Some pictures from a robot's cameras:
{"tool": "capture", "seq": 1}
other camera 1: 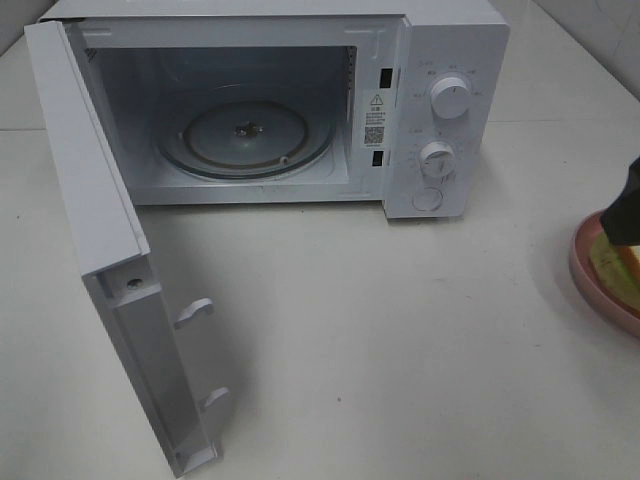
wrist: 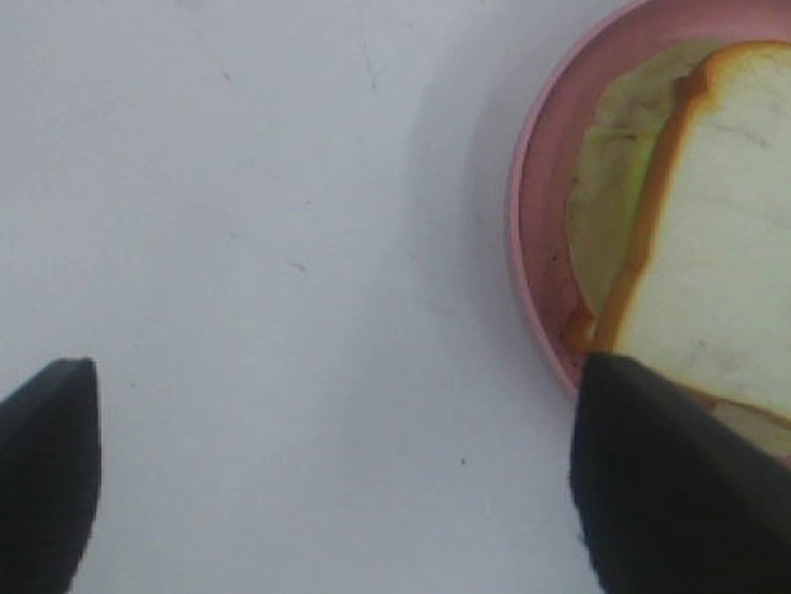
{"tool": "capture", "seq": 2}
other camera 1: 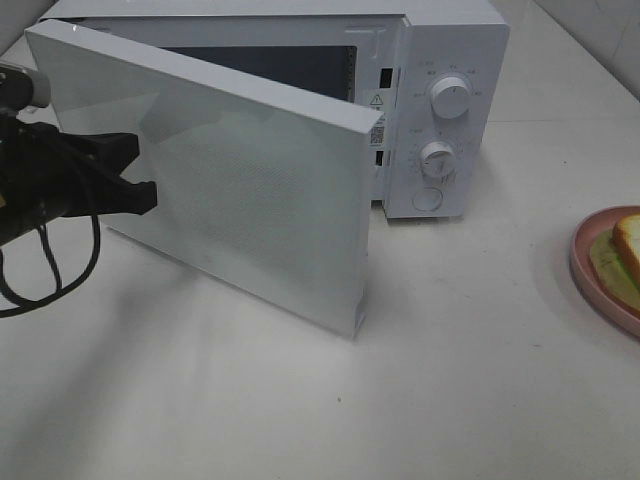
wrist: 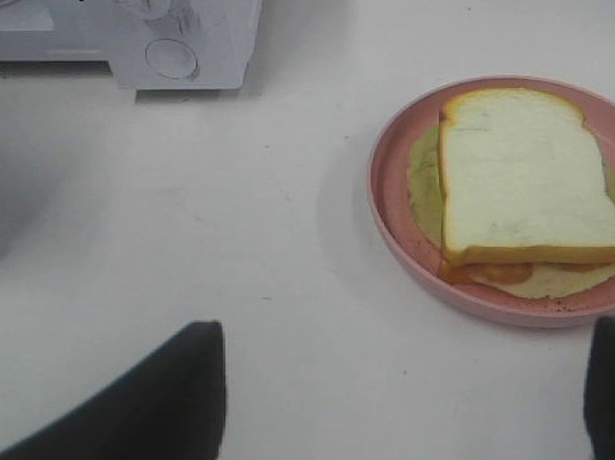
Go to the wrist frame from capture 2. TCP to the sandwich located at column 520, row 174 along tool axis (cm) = 28.6
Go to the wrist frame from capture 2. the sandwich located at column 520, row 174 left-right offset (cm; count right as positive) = 7.7
